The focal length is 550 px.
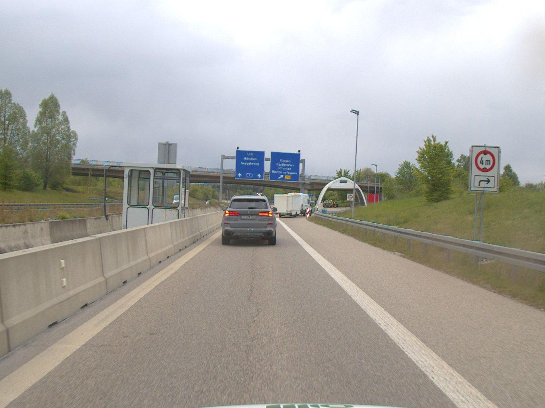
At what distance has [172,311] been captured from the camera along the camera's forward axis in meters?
7.71

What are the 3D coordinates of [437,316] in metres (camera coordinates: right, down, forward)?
(2.29, 1.49, 7.62)

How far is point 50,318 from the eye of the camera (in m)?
6.52

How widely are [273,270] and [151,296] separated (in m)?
4.01

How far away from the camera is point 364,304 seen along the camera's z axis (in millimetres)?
8540

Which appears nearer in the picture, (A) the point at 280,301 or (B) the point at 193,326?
(B) the point at 193,326

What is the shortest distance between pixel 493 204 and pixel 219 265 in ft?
69.9

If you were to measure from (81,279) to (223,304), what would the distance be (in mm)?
2060

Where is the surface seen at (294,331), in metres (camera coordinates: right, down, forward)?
(0.27, 1.46, 6.62)

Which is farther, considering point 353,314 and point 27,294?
point 353,314

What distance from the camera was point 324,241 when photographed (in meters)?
22.3

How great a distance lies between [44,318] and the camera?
6328 millimetres

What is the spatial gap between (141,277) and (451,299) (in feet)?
19.5

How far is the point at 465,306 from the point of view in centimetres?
827

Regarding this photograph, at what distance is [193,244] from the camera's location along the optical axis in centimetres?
1951

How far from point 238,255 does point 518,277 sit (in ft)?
25.4

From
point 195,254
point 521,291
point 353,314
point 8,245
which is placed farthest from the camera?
point 195,254

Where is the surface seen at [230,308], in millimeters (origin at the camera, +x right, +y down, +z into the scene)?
(-607, 1456, 8047)

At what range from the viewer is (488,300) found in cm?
881

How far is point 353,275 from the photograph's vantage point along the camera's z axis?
38.9 feet

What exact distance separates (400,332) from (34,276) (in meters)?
4.30

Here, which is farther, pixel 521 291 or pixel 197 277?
pixel 197 277

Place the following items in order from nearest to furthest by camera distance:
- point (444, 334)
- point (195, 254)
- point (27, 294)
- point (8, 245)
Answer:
point (27, 294), point (444, 334), point (8, 245), point (195, 254)
